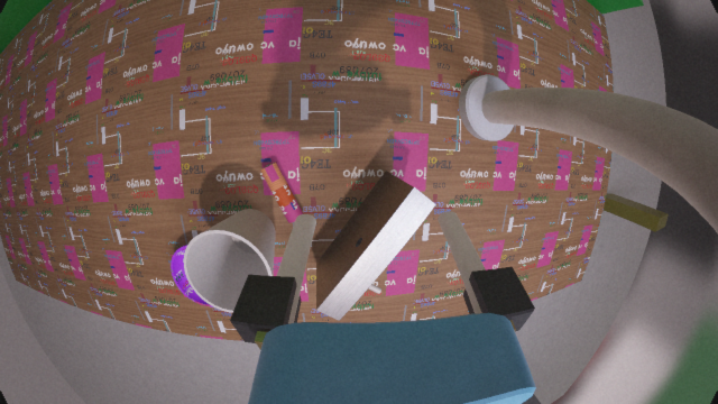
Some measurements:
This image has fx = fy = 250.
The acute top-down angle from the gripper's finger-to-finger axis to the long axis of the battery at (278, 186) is 67 deg.
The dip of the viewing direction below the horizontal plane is 72 deg.
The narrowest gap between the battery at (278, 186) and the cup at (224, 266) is 2.0 centimetres.
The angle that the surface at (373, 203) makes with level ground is 90 deg.
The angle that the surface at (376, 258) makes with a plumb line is 90 deg.
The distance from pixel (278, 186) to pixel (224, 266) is 11.2 centimetres.
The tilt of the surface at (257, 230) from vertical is 7 deg.
